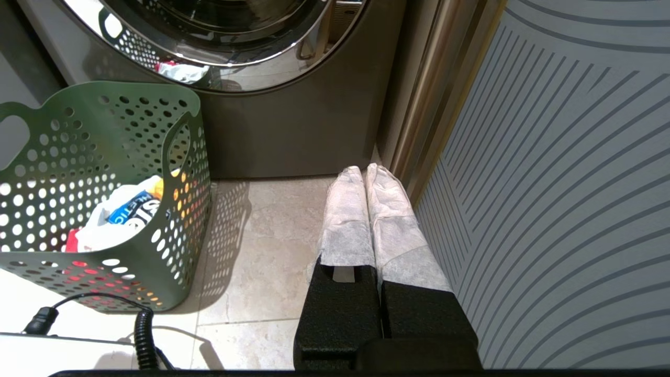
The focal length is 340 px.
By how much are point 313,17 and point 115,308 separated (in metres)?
0.673

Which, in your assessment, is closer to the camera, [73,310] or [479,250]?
[479,250]

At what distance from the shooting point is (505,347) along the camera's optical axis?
0.289 metres

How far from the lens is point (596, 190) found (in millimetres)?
200

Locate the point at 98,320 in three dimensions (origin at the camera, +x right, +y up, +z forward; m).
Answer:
(-0.478, -0.268, 0.671)

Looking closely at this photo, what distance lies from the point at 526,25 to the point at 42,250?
787 millimetres

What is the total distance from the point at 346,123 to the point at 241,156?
0.908 ft

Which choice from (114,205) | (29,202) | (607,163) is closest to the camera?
(607,163)

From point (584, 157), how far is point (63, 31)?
0.786 meters

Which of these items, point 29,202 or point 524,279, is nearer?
point 524,279

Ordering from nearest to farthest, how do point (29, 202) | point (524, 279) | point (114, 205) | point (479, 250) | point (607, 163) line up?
point (607, 163) < point (524, 279) < point (479, 250) < point (29, 202) < point (114, 205)

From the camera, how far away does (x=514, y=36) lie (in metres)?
0.272

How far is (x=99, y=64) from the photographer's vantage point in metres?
0.640

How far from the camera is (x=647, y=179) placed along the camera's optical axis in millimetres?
173

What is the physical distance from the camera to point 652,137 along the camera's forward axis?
170mm

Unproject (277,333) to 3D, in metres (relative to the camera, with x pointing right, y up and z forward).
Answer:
(-0.117, -0.295, 0.675)

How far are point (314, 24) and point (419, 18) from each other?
214 mm

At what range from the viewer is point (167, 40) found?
23.91 inches

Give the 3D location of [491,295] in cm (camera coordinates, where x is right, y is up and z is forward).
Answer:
(14.3, -9.9, 30.7)

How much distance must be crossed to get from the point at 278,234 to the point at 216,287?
18.4 cm

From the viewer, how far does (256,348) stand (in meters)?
0.653

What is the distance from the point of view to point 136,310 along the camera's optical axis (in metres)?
0.667

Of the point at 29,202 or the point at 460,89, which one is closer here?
the point at 460,89
